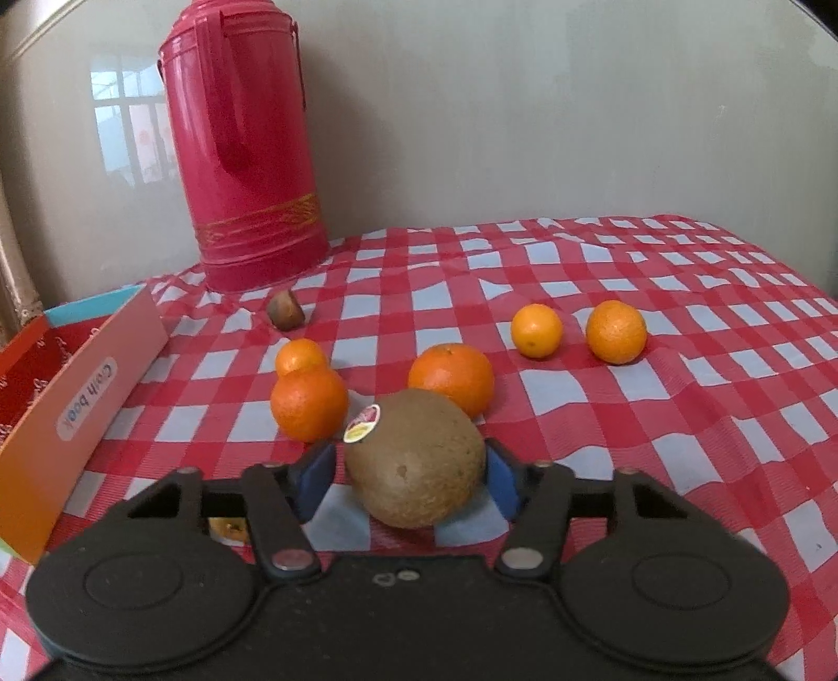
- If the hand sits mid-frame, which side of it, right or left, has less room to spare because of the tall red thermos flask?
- Left.
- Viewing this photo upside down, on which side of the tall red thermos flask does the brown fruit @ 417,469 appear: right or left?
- Left.
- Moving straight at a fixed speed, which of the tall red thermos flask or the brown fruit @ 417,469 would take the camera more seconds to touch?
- The tall red thermos flask.
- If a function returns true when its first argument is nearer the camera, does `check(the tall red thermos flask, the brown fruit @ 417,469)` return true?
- No.
